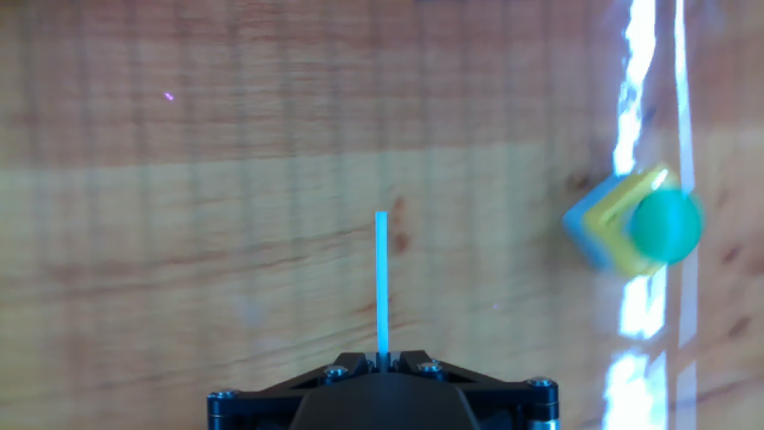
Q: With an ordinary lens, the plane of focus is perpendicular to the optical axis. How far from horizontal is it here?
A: around 10°
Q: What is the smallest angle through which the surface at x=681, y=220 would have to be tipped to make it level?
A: around 4°
